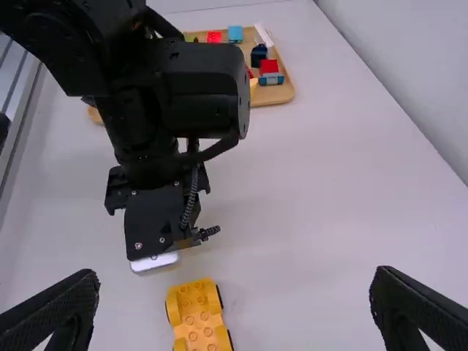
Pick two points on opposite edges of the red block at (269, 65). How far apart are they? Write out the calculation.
Physical size ≈ 3.6 cm
Opposite edges: (260, 68), (278, 64)
Size in pixels = √((278 − 260)² + (68 − 64)²) = 18 px
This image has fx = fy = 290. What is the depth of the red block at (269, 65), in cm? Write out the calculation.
Depth = focal length × physical size ÷ size in pixels = 290 × 3.6 ÷ 18 = 58.0 cm
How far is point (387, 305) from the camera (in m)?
0.086
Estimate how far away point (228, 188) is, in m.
0.424
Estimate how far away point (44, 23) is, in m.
0.154
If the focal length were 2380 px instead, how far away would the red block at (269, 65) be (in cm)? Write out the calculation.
Depth = focal length × physical size ÷ size in pixels = 2380 × 3.6 ÷ 18 = 476.0 cm
